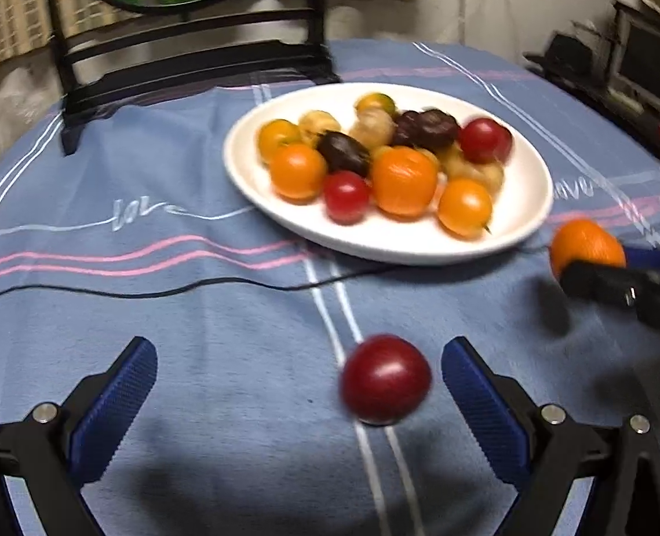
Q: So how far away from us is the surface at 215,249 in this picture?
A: It's roughly 20.5 centimetres from the lens.
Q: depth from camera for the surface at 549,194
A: About 21.2 centimetres.
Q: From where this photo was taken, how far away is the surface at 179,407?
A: 14.6 centimetres, roughly.
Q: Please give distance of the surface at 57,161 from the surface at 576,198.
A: It's about 53.4 centimetres.
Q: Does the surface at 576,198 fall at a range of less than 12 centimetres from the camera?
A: Nope.
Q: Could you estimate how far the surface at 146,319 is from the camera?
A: 17.7 centimetres from the camera.
